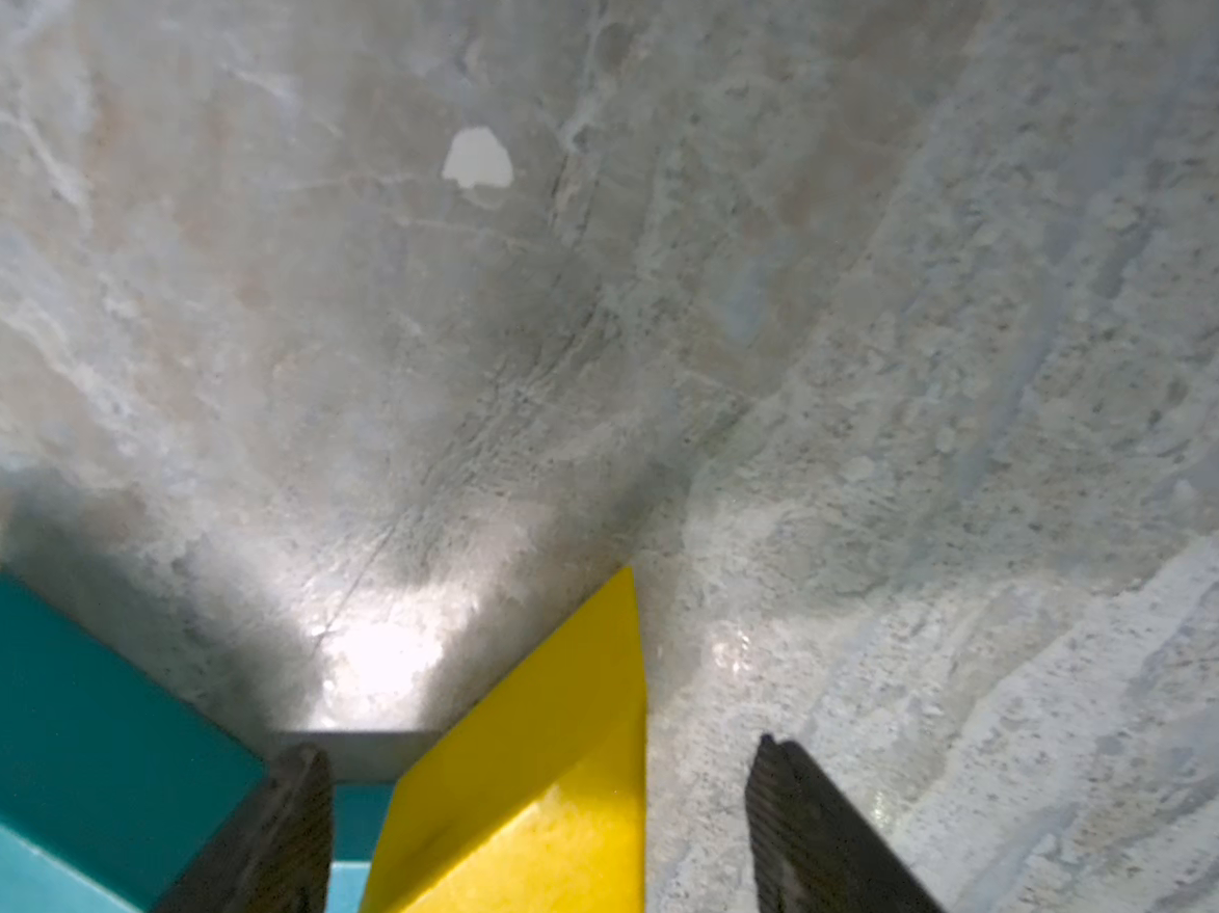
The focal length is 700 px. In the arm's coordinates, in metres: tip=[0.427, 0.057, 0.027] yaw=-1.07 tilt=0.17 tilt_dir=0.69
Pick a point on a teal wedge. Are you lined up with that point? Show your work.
Teal wedge: pixel (21, 750)
Spot straight below the gripper: (531, 838)
Gap right in the image ~ -0.069 m
Gap up in the image ~ 0.011 m
Image right, in the arm's axes = (cos(yaw), sin(yaw)) = (cos(-1.07), sin(-1.07)) = (0.480, -0.877)
Image up, in the arm's axes = (-sin(yaw), cos(yaw)) = (0.877, 0.480)
Move = gap right * image right + gap up * image up = -0.069 * (0.480, -0.877) + 0.011 * (0.877, 0.480) = (-0.023, 0.066) m
Goal = tip + move = (0.427, 0.057) + (-0.023, 0.066) = (0.404, 0.123) m
Length of the move = sqrt((-0.023)**2 + 0.066**2) = 0.070 m
Lined up (within 0.02 m)? 0.070 >= 0.02, so no
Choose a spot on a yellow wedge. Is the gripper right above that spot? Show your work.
Yellow wedge: pixel (518, 815)
Spot straight below the gripper: (531, 838)
Gap right in the image ~ -0.002 m
Gap up in the image ~ 0.009 m
Image right, in the arm's axes = (cos(yaw), sin(yaw)) = (cos(-1.07), sin(-1.07)) = (0.480, -0.877)
Image up, in the arm's axes = (-sin(yaw), cos(yaw)) = (0.877, 0.480)
Move = gap right * image right + gap up * image up = -0.002 * (0.480, -0.877) + 0.009 * (0.877, 0.480) = (0.007, 0.006) m
Goal = tip + move = (0.427, 0.057) + (0.007, 0.006) = (0.434, 0.063) m
Length of the move = sqrt(0.007**2 + 0.006**2) = 0.009 m
Lined up (within 0.02 m)? 0.009 < 0.02, so yes
